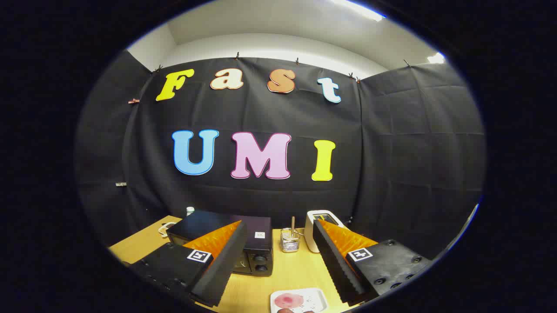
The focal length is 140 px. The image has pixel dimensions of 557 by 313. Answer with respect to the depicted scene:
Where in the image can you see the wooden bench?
(287, 273)

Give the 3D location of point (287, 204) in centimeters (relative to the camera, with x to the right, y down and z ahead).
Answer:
(3.5, 31.2, 87.9)

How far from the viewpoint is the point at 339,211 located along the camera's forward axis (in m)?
0.974

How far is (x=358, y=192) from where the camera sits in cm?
101.3

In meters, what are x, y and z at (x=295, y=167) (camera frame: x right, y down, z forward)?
(0.087, 0.040, 0.903)

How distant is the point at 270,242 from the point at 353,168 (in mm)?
908

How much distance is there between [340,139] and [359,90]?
25.69 inches

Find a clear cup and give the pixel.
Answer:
(290,241)

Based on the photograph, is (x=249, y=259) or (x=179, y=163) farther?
(x=179, y=163)

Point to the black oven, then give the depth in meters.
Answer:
(255, 238), 0.348 meters

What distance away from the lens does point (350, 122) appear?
100.9cm

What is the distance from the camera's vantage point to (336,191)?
965 mm

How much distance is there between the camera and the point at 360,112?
103.9 cm

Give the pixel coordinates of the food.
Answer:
(288, 301)

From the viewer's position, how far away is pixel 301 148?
917 millimetres

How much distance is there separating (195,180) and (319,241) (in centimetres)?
86.9

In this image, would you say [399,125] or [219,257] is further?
[399,125]

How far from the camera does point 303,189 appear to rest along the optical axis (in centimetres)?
90.8

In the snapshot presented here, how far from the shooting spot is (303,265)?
1.294ft

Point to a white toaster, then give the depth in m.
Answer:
(308,234), 0.571 m

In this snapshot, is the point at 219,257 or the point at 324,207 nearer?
the point at 219,257

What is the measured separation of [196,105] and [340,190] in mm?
1217

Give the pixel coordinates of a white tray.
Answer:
[320,298]
